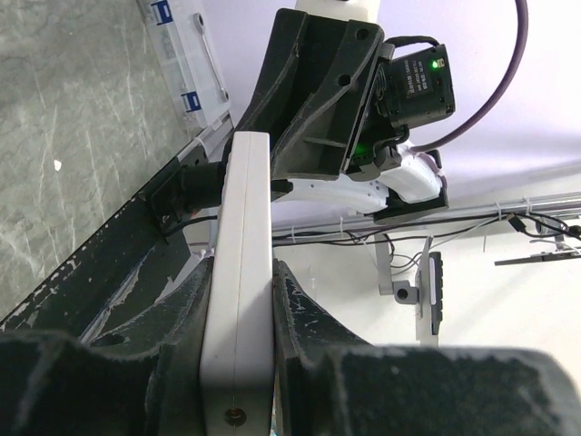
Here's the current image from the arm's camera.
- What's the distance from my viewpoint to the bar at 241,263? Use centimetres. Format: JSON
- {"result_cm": 12.2}
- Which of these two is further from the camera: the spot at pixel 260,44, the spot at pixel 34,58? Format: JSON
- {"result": "spot at pixel 260,44"}
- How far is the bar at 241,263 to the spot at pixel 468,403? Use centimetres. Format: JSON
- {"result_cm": 9.4}
